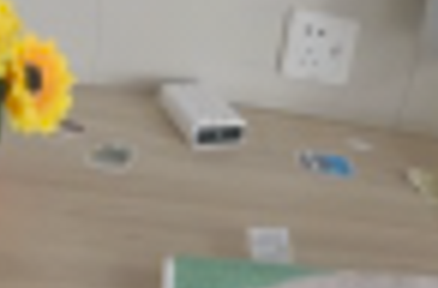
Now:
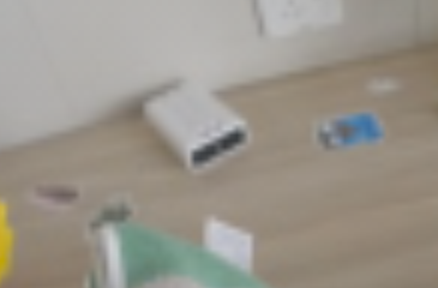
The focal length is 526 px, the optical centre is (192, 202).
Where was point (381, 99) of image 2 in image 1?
[356, 152]
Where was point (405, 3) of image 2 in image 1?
[396, 90]
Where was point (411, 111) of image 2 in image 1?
[378, 167]
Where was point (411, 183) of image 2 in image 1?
[369, 211]
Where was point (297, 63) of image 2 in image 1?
[294, 104]
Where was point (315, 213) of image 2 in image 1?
[289, 205]
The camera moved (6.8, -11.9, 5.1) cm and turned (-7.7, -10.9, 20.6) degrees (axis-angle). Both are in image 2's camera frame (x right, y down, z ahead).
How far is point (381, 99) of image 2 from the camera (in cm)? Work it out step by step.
Match in image 1: (356, 152)
Lens distortion: too large to triangulate
Depth: about 50.0 cm
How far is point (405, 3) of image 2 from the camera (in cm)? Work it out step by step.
Match in image 1: (396, 90)
Lens distortion: too large to triangulate
Depth: about 52.2 cm
